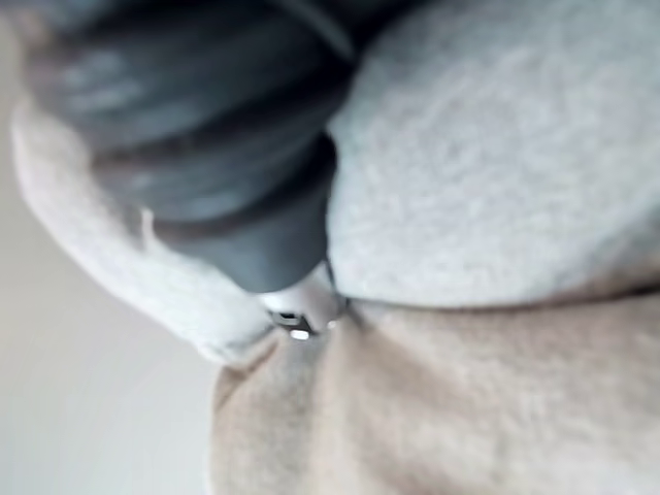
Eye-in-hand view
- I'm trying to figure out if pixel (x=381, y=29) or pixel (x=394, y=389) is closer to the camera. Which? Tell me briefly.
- In the depth comparison of pixel (x=381, y=29) and pixel (x=394, y=389), the closer one is pixel (x=381, y=29).
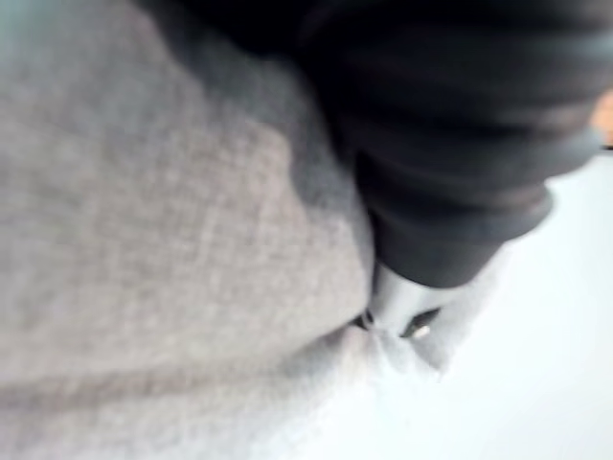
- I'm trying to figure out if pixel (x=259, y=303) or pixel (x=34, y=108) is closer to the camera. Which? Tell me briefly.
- In the depth comparison of pixel (x=259, y=303) and pixel (x=34, y=108), the closer one is pixel (x=34, y=108).
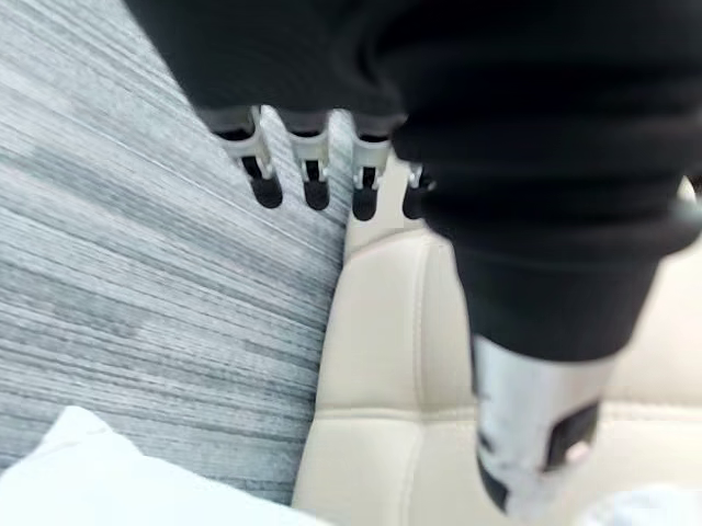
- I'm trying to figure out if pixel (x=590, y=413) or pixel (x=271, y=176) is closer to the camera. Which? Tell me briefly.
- In the depth comparison of pixel (x=590, y=413) and pixel (x=271, y=176), the closer one is pixel (x=590, y=413).
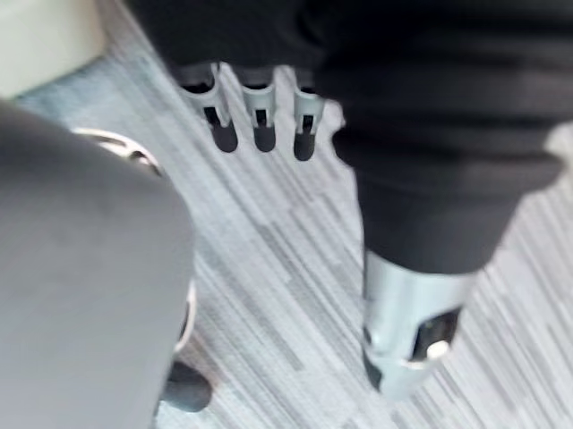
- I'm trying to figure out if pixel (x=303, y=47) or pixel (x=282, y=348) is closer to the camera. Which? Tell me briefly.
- In the depth comparison of pixel (x=303, y=47) and pixel (x=282, y=348), the closer one is pixel (x=303, y=47).
